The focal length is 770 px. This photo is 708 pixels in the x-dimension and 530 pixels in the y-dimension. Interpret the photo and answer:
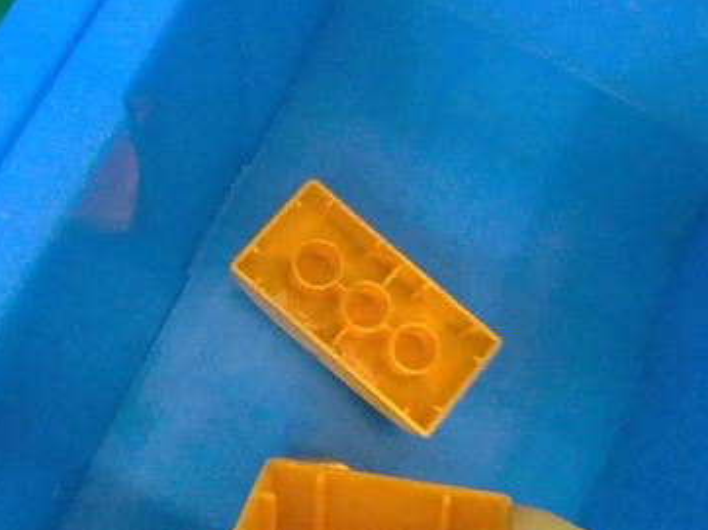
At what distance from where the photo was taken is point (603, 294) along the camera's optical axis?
0.736 feet

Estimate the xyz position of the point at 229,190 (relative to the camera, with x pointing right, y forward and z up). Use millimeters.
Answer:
(-34, 211, 20)

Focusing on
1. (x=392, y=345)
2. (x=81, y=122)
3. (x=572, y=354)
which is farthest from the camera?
(x=572, y=354)

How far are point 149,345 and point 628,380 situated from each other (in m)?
0.13

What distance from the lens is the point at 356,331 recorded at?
0.19 meters

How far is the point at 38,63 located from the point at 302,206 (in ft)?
0.33

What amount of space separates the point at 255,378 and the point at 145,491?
40 mm

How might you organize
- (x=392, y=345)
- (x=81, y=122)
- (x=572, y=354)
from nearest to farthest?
(x=81, y=122), (x=392, y=345), (x=572, y=354)

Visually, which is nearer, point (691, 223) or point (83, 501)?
point (83, 501)

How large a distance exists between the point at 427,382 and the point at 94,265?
0.10m

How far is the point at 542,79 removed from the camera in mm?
235

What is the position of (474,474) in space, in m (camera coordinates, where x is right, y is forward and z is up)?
(0.033, 0.207, -0.057)

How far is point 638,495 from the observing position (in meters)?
0.19

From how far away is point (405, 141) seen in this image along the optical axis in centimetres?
22.4

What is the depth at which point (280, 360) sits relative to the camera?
20.5 centimetres

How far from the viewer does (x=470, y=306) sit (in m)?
0.22

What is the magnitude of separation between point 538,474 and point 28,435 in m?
0.14

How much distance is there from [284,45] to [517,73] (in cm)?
8.1

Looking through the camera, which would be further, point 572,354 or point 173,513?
point 572,354

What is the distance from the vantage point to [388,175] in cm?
22.1

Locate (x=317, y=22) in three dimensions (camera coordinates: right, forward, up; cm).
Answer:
(-1.0, 21.6, 6.8)

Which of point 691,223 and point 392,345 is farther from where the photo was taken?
point 691,223

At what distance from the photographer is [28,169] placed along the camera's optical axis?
0.10 metres
